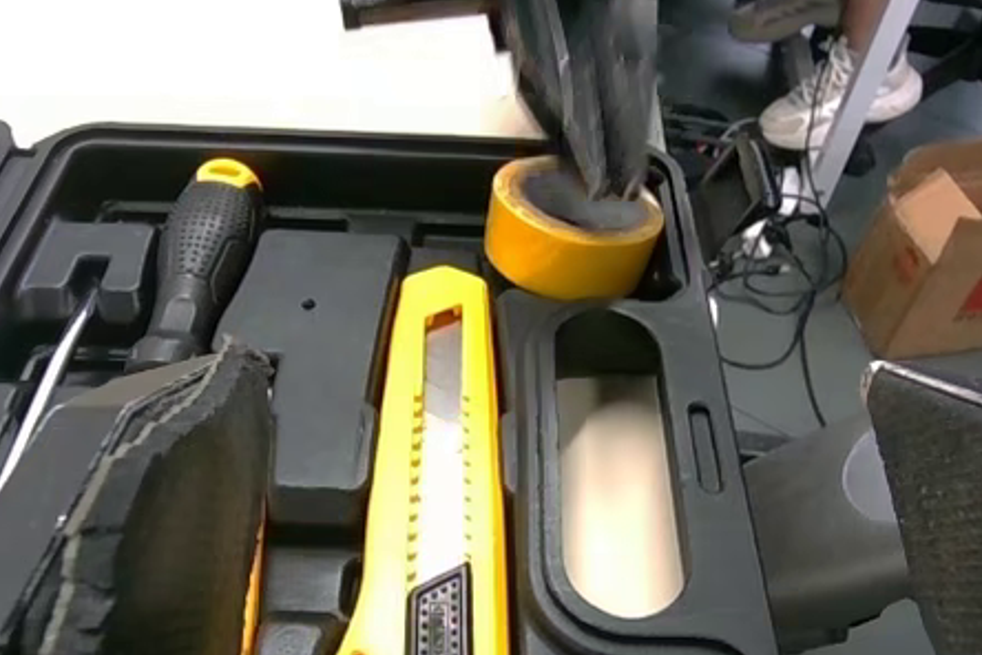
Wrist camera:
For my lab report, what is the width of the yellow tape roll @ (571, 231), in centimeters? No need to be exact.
4

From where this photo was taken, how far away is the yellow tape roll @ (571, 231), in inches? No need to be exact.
9

